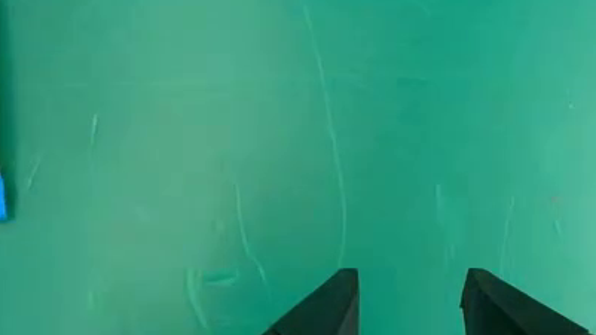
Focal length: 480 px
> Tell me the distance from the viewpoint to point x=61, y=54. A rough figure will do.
17 centimeters
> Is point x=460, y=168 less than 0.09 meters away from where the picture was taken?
no
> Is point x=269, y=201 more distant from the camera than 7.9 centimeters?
yes
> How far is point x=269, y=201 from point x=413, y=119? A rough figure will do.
6 centimeters
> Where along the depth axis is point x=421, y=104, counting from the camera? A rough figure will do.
19 centimeters
